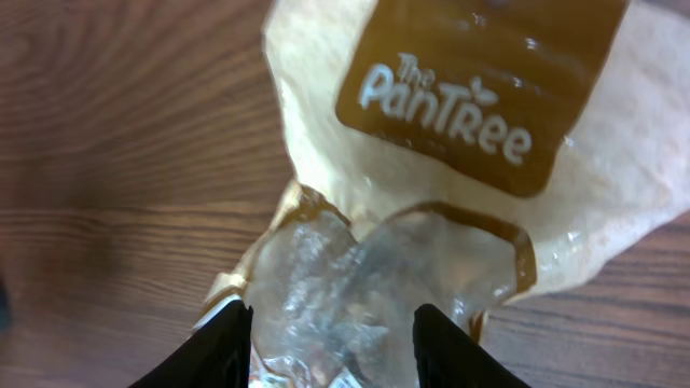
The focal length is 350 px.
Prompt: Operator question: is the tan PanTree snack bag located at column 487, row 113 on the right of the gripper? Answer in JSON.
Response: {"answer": true}

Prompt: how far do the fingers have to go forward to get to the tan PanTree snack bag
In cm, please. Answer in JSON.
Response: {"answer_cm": 2.7}

